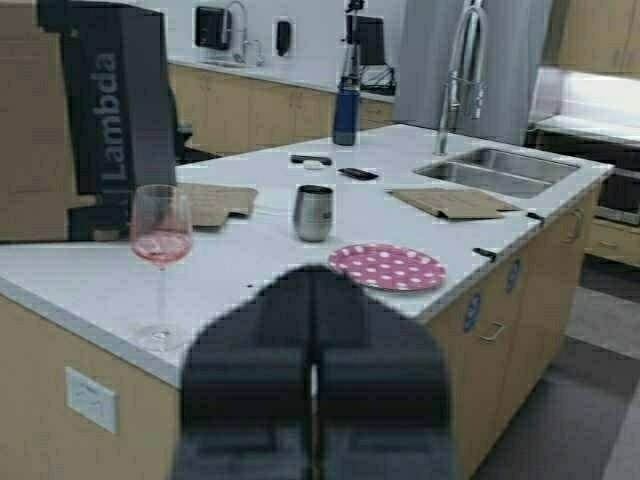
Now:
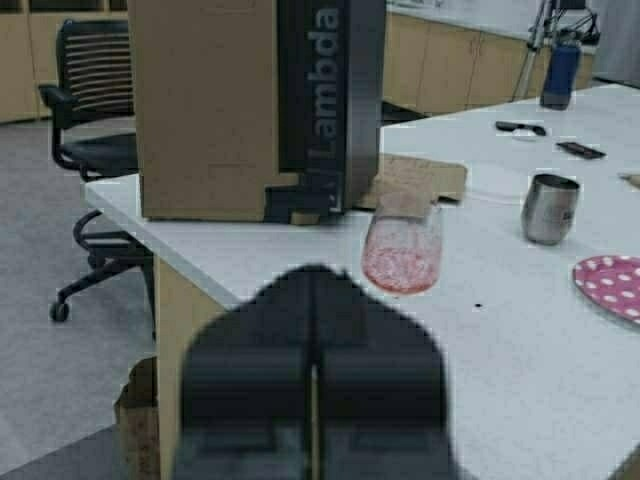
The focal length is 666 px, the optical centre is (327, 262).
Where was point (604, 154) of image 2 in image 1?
[378, 176]
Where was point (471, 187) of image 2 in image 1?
[259, 205]
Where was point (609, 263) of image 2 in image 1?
[360, 250]
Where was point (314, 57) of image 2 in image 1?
[98, 94]
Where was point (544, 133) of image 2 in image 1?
[329, 163]
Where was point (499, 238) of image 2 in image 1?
[276, 240]
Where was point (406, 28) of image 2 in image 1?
[230, 85]
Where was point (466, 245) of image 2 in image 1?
[247, 246]
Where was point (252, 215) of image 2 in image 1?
[58, 234]
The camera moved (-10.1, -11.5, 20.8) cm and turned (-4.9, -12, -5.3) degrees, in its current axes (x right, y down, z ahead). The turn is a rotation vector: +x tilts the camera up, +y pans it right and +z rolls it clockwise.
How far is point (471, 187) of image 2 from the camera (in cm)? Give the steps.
In image 1: (259, 205)
Lens distortion: small
Without the rotation = (259, 205) rotated by (4.9, 12, 5.3) degrees = (407, 147)
Disparity in x = 407 - 471 = -64 px
Pixels from centre = 407 - 327 = 80 px
Depth = (focal length * move right - pixels from centre * move ahead) / disparity = (666 * (-10.1) - 80 * 20.8) / (-64) = (-6726.6 - 1664) / (-64) = -8390.6 / (-64) = 131.1 cm
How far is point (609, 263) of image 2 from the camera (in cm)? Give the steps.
In image 1: (360, 250)
Lens distortion: small
Without the rotation = (360, 250) rotated by (4.9, 12, 5.3) degrees = (508, 201)
Disparity in x = 508 - 609 = -101 px
Pixels from centre = 508 - 327 = 181 px
Depth = (focal length * move right - pixels from centre * move ahead) / disparity = (666 * (-10.1) - 181 * 20.8) / (-101) = (-6726.6 - 3764.8) / (-101) = -10491.4 / (-101) = 103.9 cm
